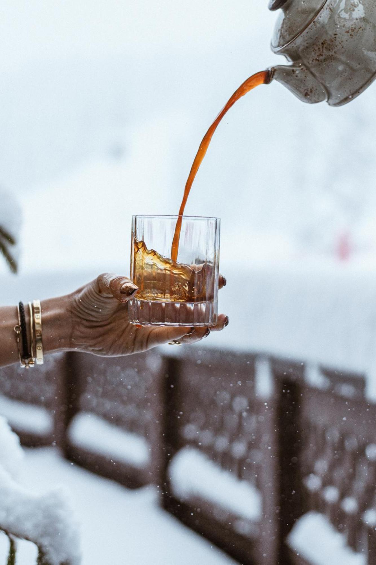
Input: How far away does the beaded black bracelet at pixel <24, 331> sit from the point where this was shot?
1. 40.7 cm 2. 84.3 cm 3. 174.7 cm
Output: 2
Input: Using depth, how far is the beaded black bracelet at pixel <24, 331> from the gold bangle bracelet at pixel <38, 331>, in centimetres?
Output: 1.3 cm
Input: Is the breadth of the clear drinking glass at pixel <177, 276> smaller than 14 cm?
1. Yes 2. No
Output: 1
